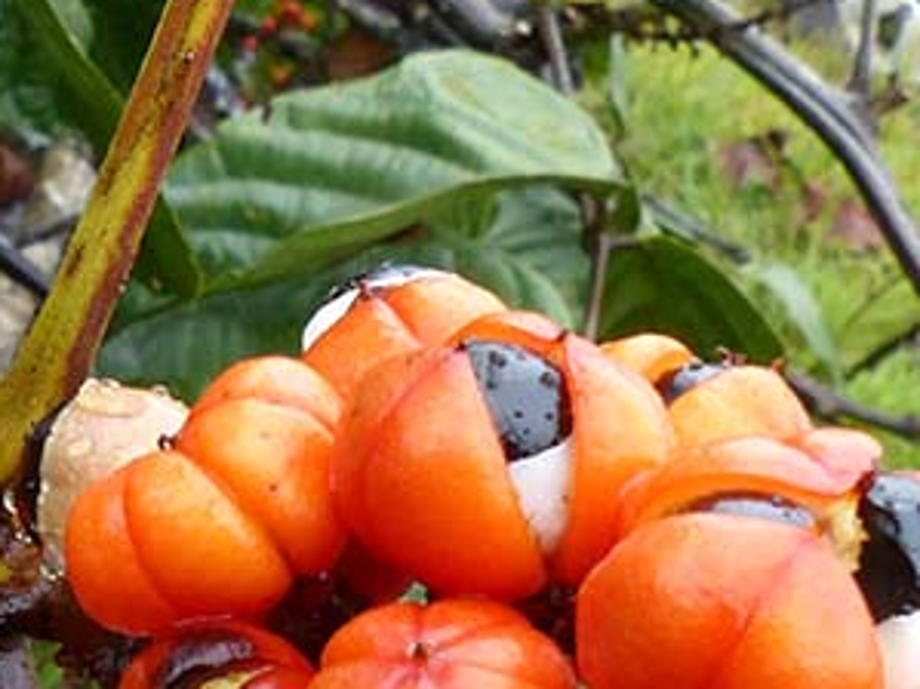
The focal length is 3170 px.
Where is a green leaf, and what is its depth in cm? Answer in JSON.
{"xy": [373, 161], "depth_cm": 35.4}
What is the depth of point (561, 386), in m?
0.215
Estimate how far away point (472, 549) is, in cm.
21.0
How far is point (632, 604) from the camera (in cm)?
19.9
